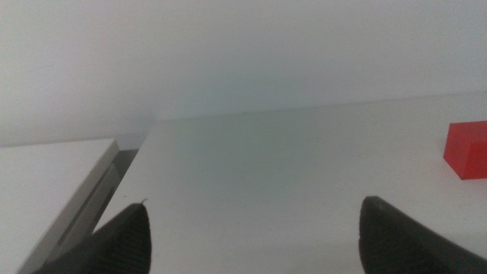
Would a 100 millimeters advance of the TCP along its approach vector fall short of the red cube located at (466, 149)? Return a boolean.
true
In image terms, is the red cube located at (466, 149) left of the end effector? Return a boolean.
false
